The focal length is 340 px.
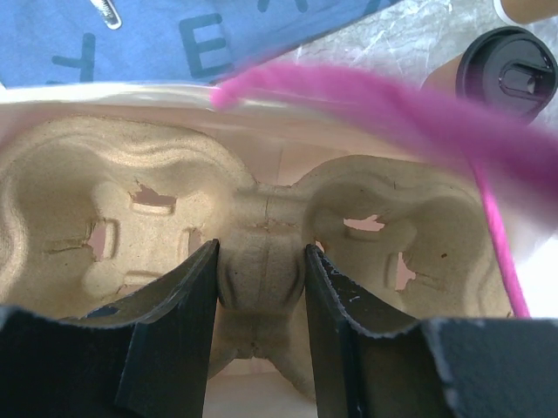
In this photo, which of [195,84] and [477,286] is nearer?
[477,286]

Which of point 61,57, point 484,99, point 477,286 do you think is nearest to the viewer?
point 477,286

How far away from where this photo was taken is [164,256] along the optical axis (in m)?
0.161

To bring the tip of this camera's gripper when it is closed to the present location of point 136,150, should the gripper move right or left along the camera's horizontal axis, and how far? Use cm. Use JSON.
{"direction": "left", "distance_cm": 4.7}

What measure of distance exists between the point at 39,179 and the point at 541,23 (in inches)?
20.44

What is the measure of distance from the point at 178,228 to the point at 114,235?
1.20 inches

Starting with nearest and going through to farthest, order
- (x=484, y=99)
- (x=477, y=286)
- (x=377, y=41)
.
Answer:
(x=477, y=286) < (x=484, y=99) < (x=377, y=41)

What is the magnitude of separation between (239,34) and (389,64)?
6.40 inches

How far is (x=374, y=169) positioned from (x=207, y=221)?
0.076m

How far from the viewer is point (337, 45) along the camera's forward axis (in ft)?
1.159

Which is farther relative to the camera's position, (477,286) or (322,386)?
(477,286)

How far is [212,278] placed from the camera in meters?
0.118

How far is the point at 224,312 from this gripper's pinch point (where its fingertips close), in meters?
0.030

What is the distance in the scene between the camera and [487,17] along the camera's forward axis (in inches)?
14.95

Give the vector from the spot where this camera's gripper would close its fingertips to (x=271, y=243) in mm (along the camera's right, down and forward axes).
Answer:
(3, -5, -17)

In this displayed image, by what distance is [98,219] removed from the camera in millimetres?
159

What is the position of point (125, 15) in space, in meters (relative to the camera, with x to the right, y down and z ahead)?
(-0.140, -0.180, 0.310)

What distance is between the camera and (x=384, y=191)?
140 mm

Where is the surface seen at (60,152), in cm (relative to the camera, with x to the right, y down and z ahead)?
(-8.2, -2.2, 12.8)

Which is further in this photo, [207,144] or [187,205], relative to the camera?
[187,205]

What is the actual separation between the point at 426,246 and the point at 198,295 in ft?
0.384

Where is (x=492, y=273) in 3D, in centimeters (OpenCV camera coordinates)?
(9.3, 2.7, 14.7)

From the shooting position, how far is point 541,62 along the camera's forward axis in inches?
11.17

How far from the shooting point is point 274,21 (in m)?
0.335

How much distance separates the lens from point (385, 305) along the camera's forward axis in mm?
83

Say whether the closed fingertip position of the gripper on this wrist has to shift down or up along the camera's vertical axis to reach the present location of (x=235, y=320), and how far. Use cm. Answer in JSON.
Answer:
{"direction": "down", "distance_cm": 2.6}

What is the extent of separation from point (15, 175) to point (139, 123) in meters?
0.049
